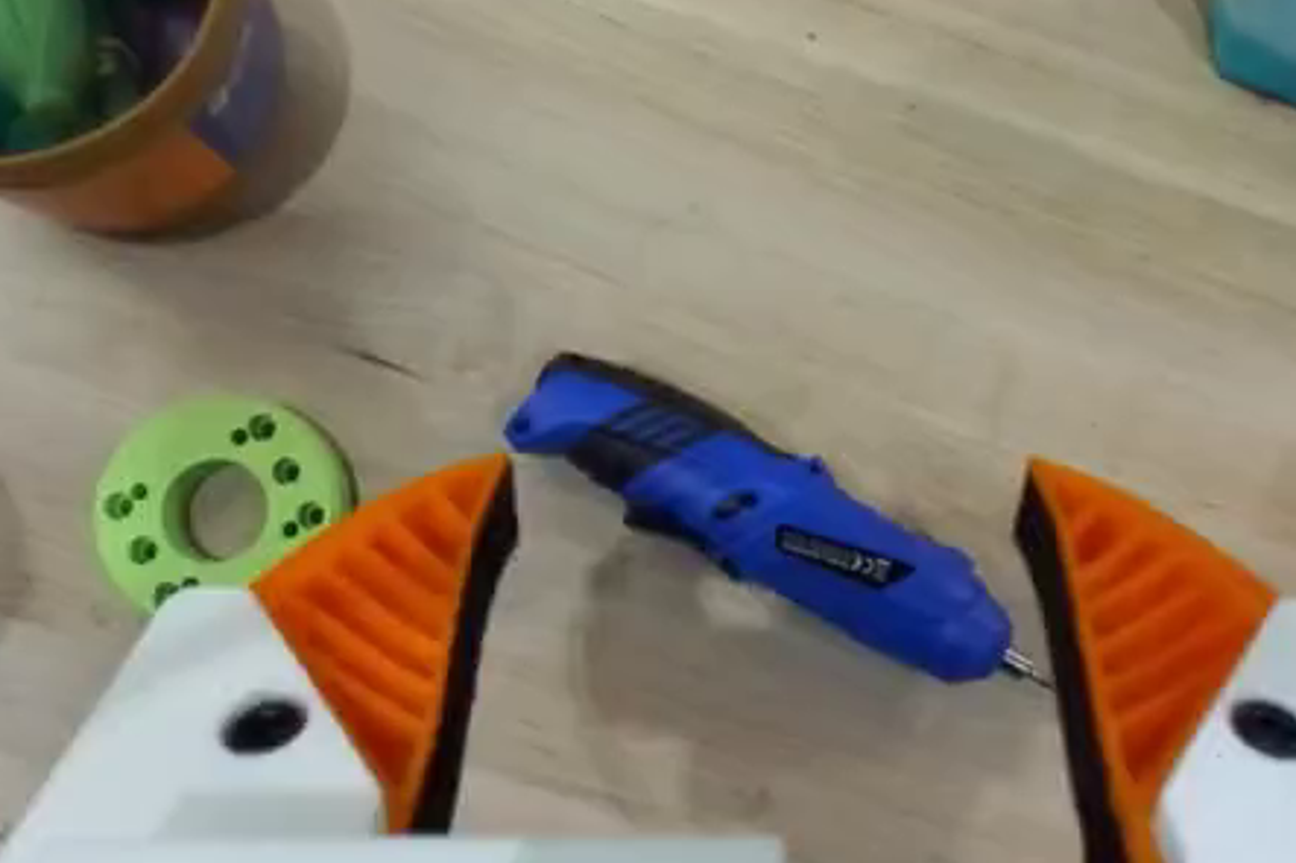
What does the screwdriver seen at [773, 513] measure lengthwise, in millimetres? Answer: 199 millimetres
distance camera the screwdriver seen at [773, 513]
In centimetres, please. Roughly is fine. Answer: 39 centimetres
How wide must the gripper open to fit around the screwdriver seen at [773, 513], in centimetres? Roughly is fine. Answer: 5 centimetres
